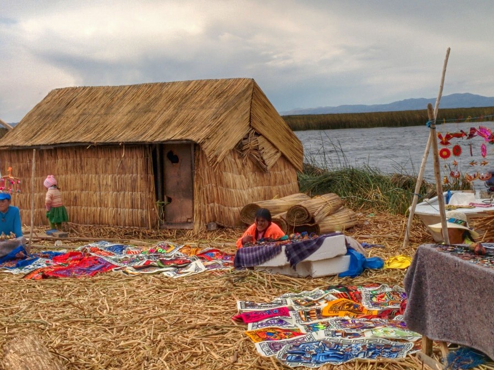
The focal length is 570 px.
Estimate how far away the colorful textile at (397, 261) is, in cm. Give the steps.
Edge pixels: (384, 261), (411, 262)
Physical span: about 31.0 cm
Span in pixels = sqrt((411 - 384)^2 + (262 - 261)^2) = 27 px
Depth = focal length * physical span / span in pixels = 570 * 31.0 / 27 = 654.4 cm
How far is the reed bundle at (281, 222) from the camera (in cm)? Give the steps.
Edge pixels: (280, 213), (284, 233)
Physical span: about 31.7 cm
Span in pixels = sqrt((284 - 280)^2 + (233 - 213)^2) = 20 px
Depth = focal length * physical span / span in pixels = 570 * 31.7 / 20 = 903.5 cm
